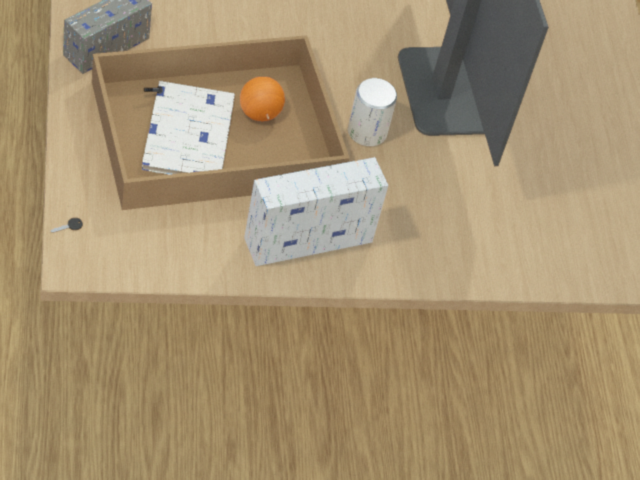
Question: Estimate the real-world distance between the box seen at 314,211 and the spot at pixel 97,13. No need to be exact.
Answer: Approx. 0.6 m

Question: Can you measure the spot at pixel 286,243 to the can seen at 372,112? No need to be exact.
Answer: Approx. 0.3 m

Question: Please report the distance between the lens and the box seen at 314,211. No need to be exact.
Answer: Approx. 2.7 m

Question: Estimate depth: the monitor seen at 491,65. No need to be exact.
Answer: Approx. 2.8 m

